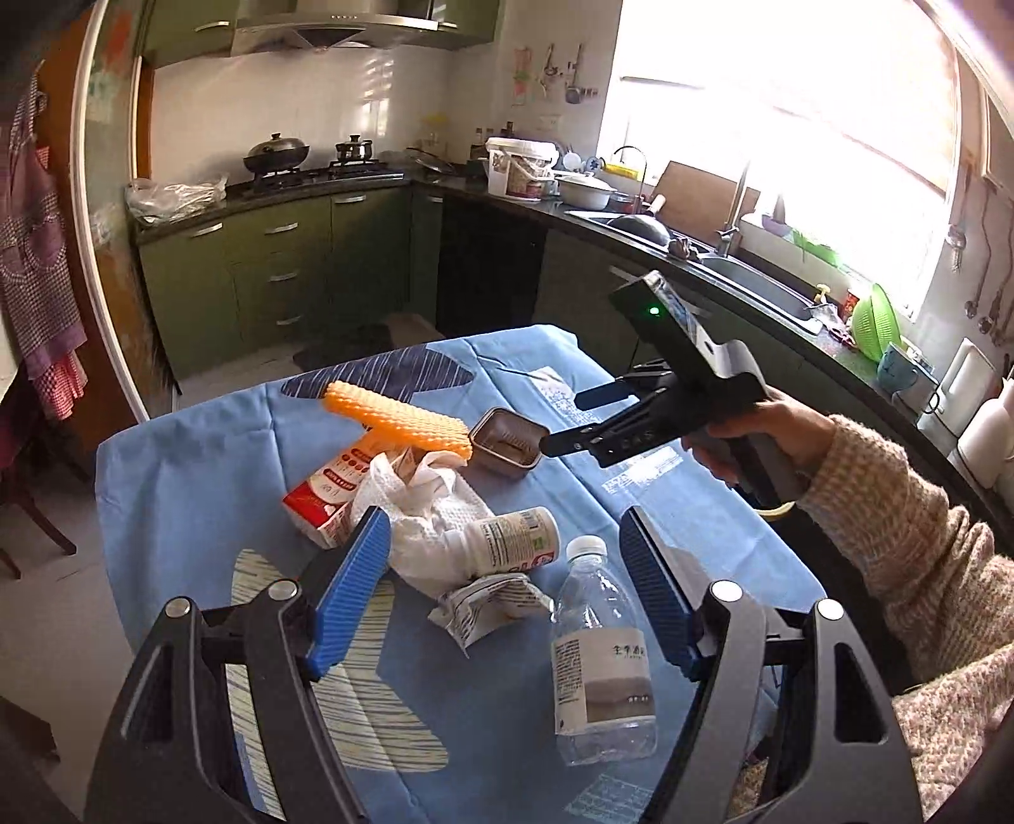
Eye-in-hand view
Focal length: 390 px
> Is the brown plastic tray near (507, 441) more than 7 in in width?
no
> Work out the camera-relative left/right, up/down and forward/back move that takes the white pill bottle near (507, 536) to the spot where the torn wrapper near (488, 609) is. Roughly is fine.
1 in to the left / 2 in down / 1 in back
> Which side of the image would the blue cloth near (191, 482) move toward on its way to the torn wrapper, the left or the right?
right
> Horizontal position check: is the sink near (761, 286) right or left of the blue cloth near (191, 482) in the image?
right
